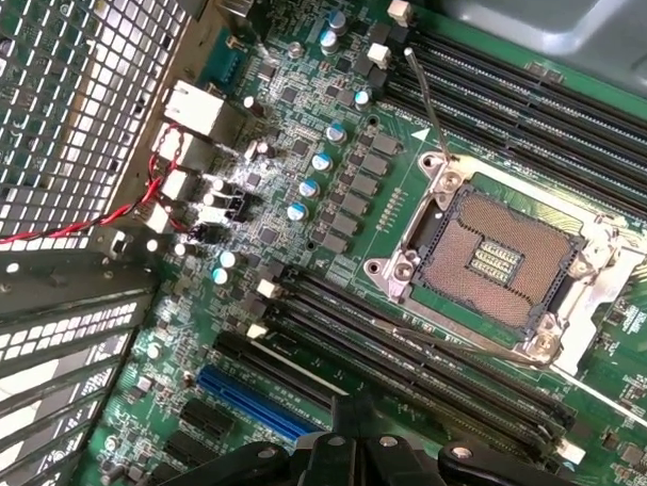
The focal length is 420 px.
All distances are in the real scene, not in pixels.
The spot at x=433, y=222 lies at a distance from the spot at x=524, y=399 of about 91 millimetres.
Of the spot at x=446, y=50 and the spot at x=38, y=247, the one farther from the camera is the spot at x=446, y=50.
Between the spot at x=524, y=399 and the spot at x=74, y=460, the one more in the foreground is the spot at x=524, y=399.
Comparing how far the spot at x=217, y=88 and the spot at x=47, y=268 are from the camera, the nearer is the spot at x=47, y=268.
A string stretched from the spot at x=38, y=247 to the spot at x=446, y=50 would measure 191 millimetres.
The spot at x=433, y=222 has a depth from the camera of 197 millimetres.
